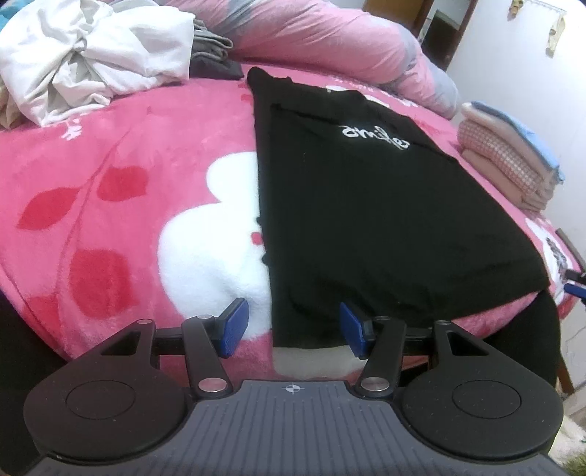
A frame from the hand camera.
Along the camera's viewing axis, the surface at (227, 390) is 0.060 m out.
Along the camera's viewing axis, the surface at (268, 78) is 0.466 m out.
Along the camera's viewing axis, the surface at (156, 231) is 0.163 m out.
Along the camera's viewing axis, the surface at (306, 211) is 0.220 m out.
Along the camera's viewing axis, the surface at (215, 266) is 0.160 m out.
Along the camera's viewing axis, the surface at (126, 88) is 0.292 m out.
From the lens, the surface at (195, 323) is about 0.094 m away.
